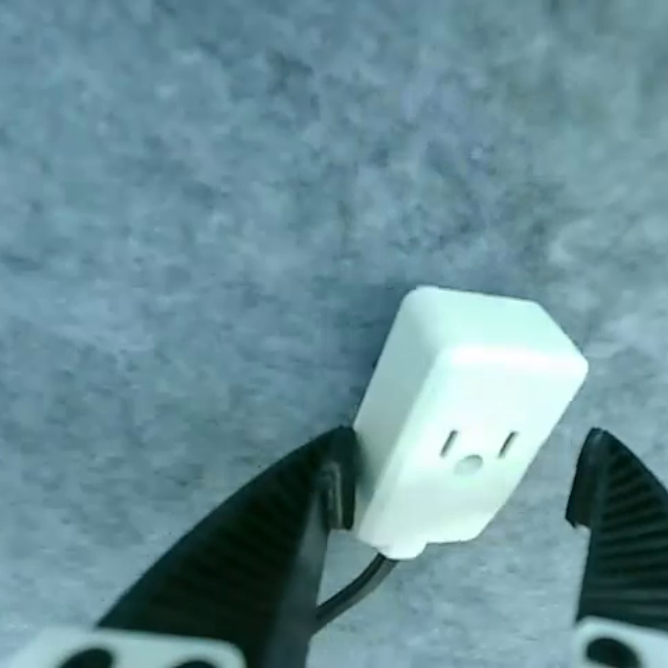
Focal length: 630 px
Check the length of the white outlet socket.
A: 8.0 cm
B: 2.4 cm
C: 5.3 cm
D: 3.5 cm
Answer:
C
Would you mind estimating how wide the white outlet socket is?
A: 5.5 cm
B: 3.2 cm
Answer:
B
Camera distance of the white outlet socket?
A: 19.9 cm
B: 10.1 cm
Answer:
B
